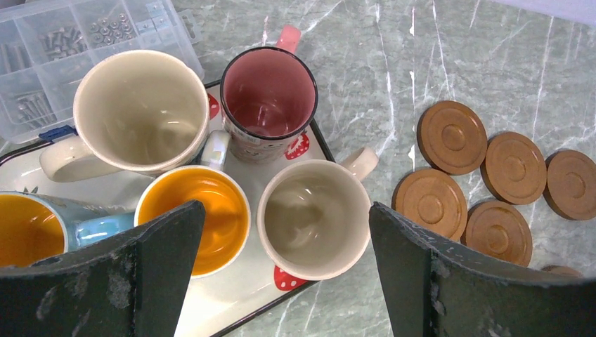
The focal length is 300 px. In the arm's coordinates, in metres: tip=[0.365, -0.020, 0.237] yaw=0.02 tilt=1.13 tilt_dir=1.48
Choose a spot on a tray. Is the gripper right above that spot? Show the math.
Tray: pixel (230, 296)
Spot straight below the gripper: (264, 218)
Offset right in the image ≈ -0.019 m
Offset up in the image ≈ -0.079 m
Image right, in the arm's axes = (cos(yaw), sin(yaw)) = (cos(0.02), sin(0.02)) = (1.000, 0.020)
Image up, in the arm's axes = (-sin(yaw), cos(yaw)) = (-0.020, 1.000)
Move = offset right × image right + offset up × image up = -0.019 × (1.000, 0.020) + (-0.079) × (-0.020, 1.000) = (-0.017, -0.079) m
New position = tip + move = (0.365, -0.020) + (-0.017, -0.079) = (0.348, -0.099) m
Distance to move = √((-0.017)² + (-0.079)²) = 0.081 m
Lined up (within 0.02 m)? 0.081 ≥ 0.02, so no
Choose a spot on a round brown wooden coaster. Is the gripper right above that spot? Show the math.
Round brown wooden coaster: pixel (514, 166)
Spot straight below the gripper: (264, 218)
Offset right in the image ≈ 0.386 m
Offset up in the image ≈ 0.092 m
Image right, in the arm's axes = (cos(yaw), sin(yaw)) = (cos(0.02), sin(0.02)) = (1.000, 0.020)
Image up, in the arm's axes = (-sin(yaw), cos(yaw)) = (-0.020, 1.000)
Move = offset right × image right + offset up × image up = 0.386 × (1.000, 0.020) + 0.092 × (-0.020, 1.000) = (0.384, 0.100) m
New position = tip + move = (0.365, -0.020) + (0.384, 0.100) = (0.749, 0.080) m
Distance to move = √(0.384² + 0.100²) = 0.397 m
Lined up (within 0.02 m)? 0.397 ≥ 0.02, so no
